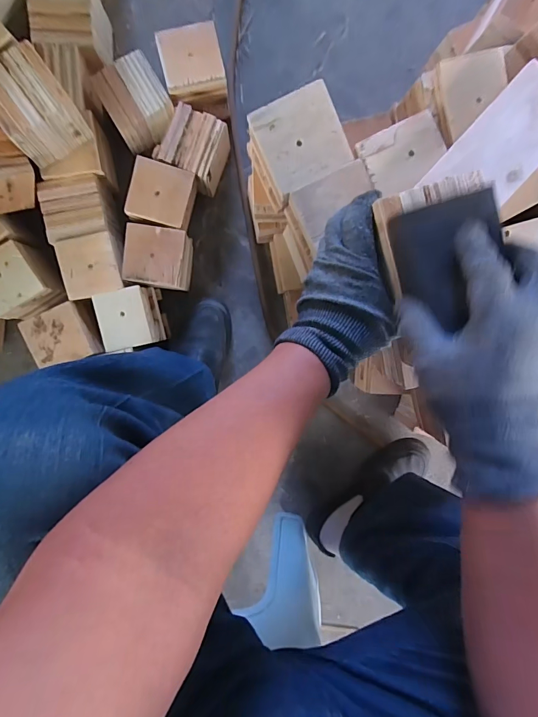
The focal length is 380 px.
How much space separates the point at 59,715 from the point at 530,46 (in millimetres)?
723

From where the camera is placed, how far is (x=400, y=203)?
319 mm

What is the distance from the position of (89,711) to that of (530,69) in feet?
2.04

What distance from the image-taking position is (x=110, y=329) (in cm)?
59.7

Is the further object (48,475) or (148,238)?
(148,238)

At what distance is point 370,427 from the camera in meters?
0.75

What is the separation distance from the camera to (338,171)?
1.366 ft

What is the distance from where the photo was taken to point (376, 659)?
1.206 feet

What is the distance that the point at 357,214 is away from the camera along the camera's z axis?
33.6 centimetres

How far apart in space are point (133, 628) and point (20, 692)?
0.04 m

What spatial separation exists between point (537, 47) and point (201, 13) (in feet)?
1.80

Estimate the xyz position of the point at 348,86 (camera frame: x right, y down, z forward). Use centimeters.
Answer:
(14.3, -49.0, 67.8)

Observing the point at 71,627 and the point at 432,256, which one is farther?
the point at 432,256

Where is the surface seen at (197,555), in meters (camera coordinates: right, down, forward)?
(-0.039, 0.109, 0.209)

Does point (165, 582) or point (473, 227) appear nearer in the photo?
point (165, 582)

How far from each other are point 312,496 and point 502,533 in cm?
50.5

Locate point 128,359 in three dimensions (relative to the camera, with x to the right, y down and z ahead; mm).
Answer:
(-153, 1, 409)

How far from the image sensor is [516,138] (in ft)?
1.34

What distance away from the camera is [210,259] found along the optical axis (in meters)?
0.69

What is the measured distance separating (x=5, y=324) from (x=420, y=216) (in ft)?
2.31

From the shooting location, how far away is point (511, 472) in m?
0.24

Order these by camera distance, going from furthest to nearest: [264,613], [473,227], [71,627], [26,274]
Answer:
1. [26,274]
2. [264,613]
3. [473,227]
4. [71,627]

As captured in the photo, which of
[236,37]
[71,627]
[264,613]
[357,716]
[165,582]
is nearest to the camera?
[71,627]
